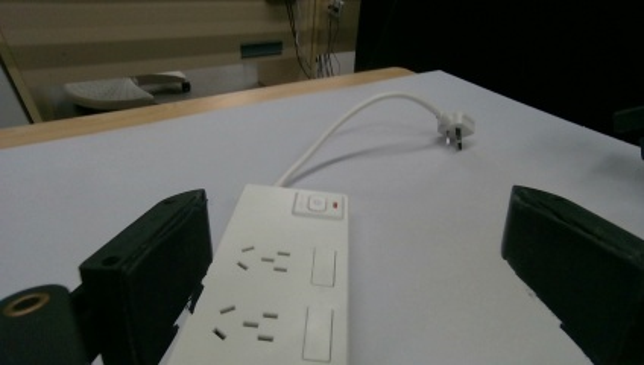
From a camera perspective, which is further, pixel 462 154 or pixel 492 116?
pixel 492 116

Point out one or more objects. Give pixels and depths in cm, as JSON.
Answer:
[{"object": "strip", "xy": [281, 282], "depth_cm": 19.4}]

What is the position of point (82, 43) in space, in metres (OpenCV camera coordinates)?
(-0.835, -0.486, 1.139)

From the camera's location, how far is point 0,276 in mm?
210

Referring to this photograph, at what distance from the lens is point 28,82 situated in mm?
1119

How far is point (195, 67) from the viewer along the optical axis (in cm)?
139.9

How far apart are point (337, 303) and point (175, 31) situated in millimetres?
1401

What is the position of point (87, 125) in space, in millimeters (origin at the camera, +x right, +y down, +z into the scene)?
(-292, -71, 406)

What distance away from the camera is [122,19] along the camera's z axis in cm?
116.1

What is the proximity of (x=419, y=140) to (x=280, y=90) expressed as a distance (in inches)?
9.74

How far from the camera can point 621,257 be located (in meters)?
0.061

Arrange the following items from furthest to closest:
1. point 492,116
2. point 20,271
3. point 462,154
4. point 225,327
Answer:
point 492,116 > point 462,154 > point 20,271 > point 225,327

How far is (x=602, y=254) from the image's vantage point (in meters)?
0.064

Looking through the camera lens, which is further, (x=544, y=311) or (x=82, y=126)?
(x=82, y=126)

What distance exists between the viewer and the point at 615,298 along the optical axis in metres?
0.062

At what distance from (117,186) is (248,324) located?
0.652ft

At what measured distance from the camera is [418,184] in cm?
33.0

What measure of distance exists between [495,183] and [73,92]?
6.412 feet
